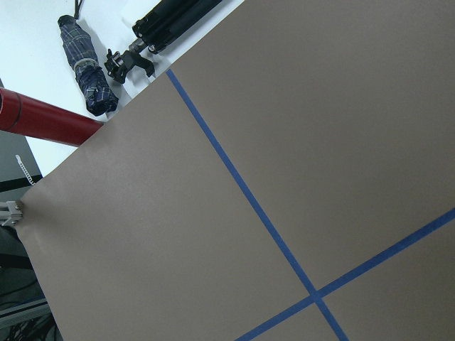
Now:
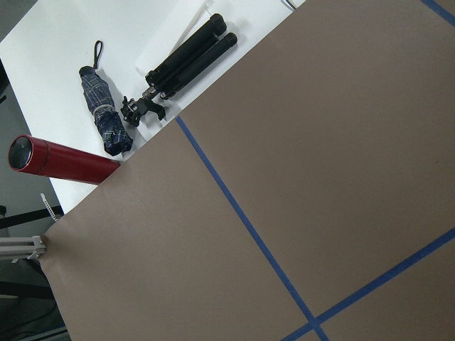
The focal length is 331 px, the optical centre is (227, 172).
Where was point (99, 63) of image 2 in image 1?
[81, 13]
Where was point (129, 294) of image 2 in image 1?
[114, 264]
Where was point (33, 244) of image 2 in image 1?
[7, 209]
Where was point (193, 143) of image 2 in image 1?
[185, 100]
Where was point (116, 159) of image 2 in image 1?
[99, 120]
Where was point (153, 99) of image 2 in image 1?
[140, 53]
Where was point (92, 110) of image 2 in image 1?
[73, 64]
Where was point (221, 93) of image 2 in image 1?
[218, 43]
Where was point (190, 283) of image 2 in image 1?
[181, 253]
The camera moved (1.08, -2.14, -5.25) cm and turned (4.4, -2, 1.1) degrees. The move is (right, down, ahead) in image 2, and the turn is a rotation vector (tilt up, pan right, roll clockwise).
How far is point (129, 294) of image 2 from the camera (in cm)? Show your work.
In image 1: (114, 264)
Lens distortion: small
With the camera's turn undone = (114, 264) rotated by (-4.4, 2, -1.1) degrees = (126, 293)
Disparity in x = 126 - 129 = -3 px, too small to triangulate
Depth by eye ≈ 57.9 cm
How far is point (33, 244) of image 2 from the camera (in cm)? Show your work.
In image 1: (7, 209)
Lens distortion: small
With the camera's turn undone = (7, 209) rotated by (-4.4, 2, -1.1) degrees = (22, 238)
Disparity in x = 22 - 33 = -11 px
Pixels from centre = 22 - 227 = -205 px
Depth = (focal length · move right - pixels from centre · move ahead) / disparity = (331 · 1.08 - (-205) · (-5.25)) / (-11) = (357.48 - 1076.25) / (-11) = -718.77 / (-11) = 65.3 cm
